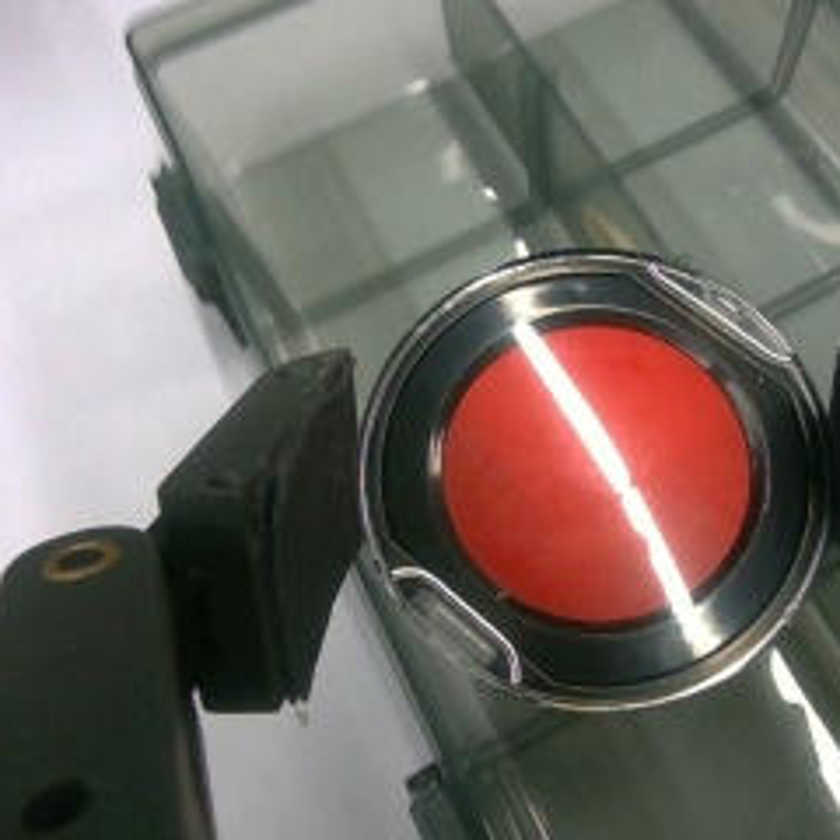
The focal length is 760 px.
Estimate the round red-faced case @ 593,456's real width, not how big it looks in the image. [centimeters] 5.5 centimeters.
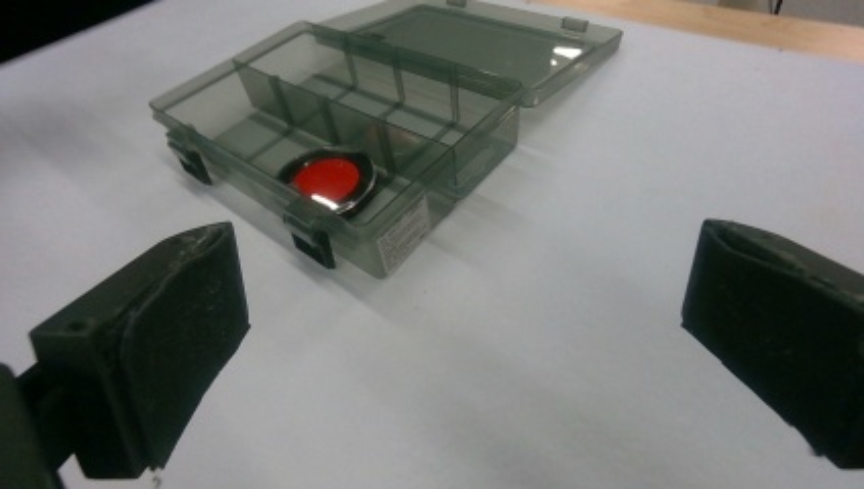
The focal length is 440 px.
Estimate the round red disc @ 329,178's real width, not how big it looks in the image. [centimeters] 3.9 centimeters.
